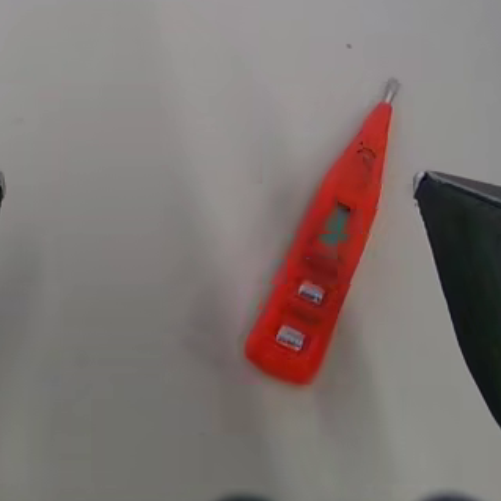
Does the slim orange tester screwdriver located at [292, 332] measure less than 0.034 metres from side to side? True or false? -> true
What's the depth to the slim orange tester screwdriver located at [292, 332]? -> 0.153 metres
